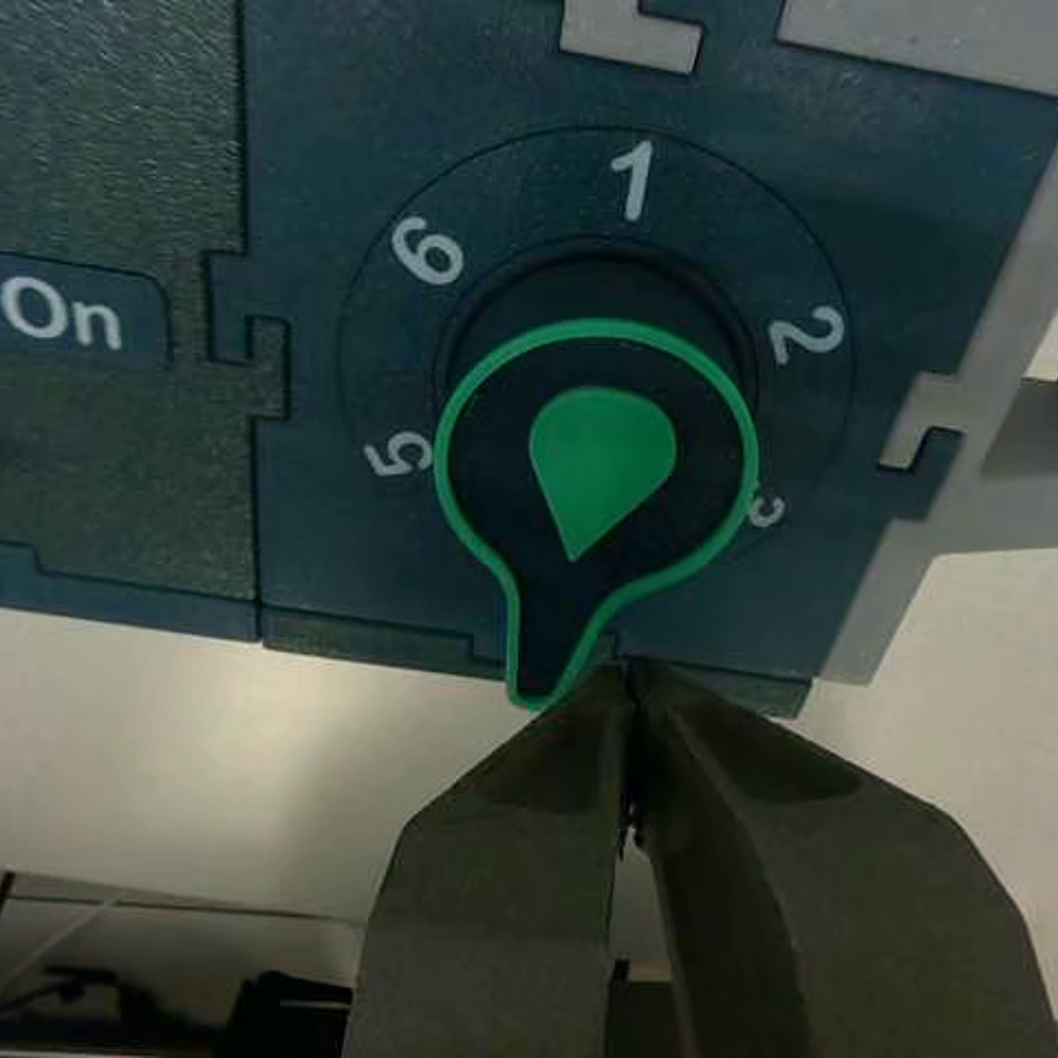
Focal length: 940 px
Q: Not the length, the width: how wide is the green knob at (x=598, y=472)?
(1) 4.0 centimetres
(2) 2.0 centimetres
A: (1) 4.0 centimetres
